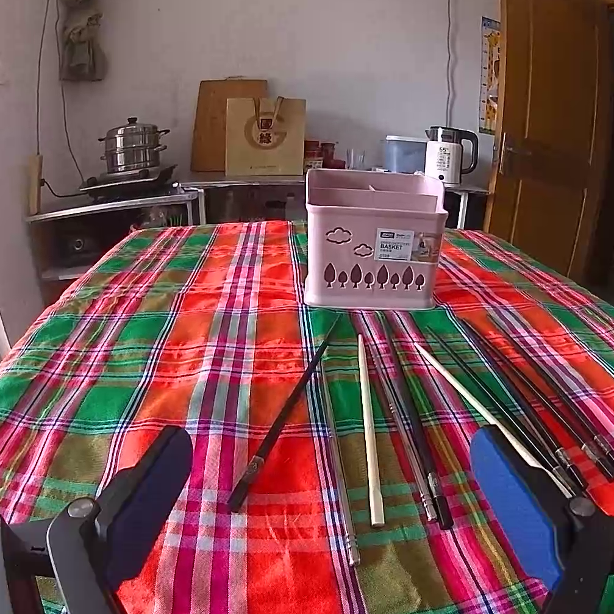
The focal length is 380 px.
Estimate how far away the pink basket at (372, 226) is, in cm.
39.4
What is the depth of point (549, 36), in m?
1.063
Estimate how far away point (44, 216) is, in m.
1.063
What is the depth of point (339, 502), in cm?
18.9
